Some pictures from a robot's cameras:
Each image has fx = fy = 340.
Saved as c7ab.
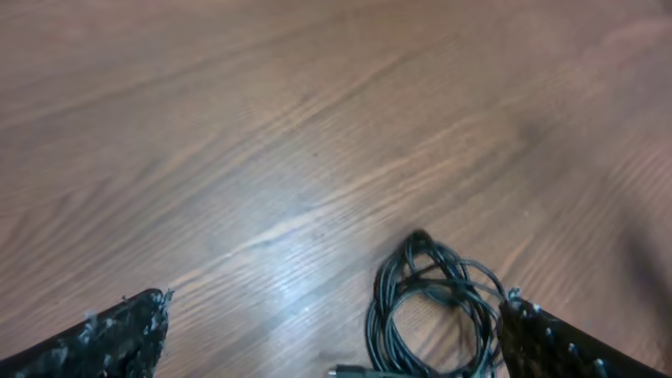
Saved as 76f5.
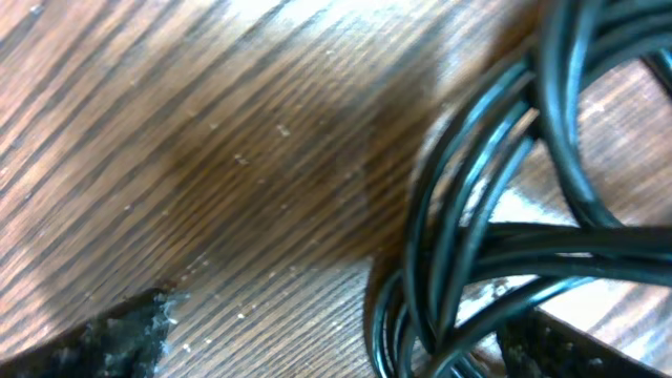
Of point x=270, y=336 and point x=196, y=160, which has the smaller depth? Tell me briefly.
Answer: The nearer one is point x=196, y=160.
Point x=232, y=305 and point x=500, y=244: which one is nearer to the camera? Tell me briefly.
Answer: Closer: point x=500, y=244
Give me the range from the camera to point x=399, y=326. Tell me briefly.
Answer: Approximately 100 mm.
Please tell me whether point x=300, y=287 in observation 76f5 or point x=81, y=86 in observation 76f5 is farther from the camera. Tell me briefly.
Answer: Point x=300, y=287 in observation 76f5, I'd say.
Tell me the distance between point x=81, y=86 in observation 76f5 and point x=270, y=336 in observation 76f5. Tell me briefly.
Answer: They're about 82 mm apart.
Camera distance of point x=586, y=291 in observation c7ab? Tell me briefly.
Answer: About 389 mm.
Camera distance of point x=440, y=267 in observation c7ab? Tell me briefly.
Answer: I'd estimate 346 mm.
